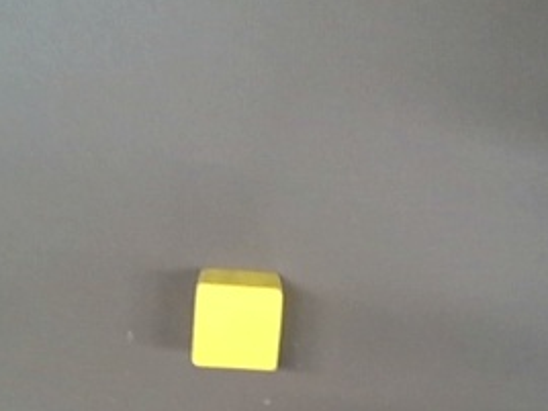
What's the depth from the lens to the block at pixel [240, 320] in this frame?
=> 45.6 centimeters
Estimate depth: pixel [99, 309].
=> 50.5 centimeters
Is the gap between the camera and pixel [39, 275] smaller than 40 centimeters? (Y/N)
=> N
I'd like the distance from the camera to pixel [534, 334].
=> 50.8 centimeters
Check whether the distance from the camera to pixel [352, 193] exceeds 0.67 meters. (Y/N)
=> N
